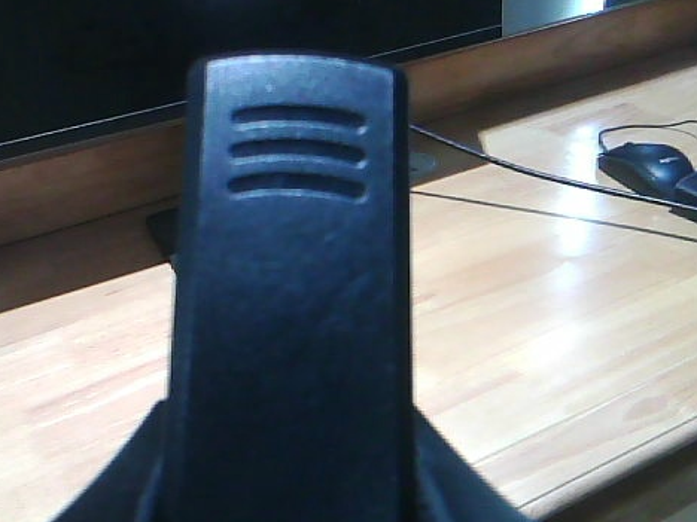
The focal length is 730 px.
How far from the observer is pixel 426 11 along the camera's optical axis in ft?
2.222

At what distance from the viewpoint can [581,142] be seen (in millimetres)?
883

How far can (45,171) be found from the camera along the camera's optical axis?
73.5 centimetres

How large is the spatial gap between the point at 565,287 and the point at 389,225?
1.859 feet

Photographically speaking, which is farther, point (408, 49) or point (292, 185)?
point (408, 49)

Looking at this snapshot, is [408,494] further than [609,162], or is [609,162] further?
[609,162]

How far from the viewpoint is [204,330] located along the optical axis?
0.307ft

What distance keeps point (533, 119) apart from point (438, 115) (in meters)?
0.117

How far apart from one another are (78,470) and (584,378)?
14.15 inches

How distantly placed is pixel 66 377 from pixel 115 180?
27.7cm

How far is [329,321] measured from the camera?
96mm

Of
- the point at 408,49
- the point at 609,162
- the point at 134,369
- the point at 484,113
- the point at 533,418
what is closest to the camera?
the point at 533,418

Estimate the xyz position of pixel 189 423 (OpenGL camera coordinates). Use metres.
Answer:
(-0.020, -0.020, -0.089)

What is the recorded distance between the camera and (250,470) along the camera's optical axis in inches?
3.33

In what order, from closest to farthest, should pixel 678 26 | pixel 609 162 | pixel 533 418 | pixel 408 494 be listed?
1. pixel 408 494
2. pixel 533 418
3. pixel 609 162
4. pixel 678 26

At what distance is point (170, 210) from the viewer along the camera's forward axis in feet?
2.582

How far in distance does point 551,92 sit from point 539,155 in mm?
193

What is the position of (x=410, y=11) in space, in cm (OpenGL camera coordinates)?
(5.5, 22.5, -66.9)

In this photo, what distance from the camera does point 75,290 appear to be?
2.209 ft

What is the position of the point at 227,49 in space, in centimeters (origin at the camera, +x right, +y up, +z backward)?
(-10.0, 17.5, -60.0)

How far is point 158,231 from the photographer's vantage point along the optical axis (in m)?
0.742

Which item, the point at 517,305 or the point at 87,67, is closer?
the point at 87,67

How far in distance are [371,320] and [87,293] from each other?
2.042 ft
